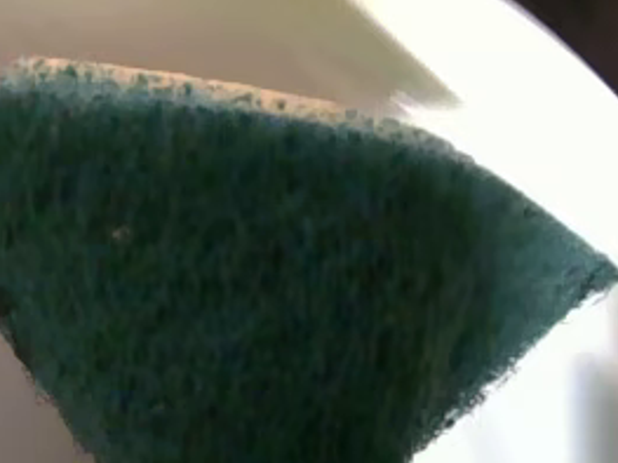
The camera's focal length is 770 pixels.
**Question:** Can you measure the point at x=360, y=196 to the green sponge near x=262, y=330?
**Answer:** 14 millimetres

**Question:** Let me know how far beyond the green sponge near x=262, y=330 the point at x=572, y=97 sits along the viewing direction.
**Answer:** 43 millimetres

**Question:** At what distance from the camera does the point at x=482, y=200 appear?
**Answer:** 70 millimetres

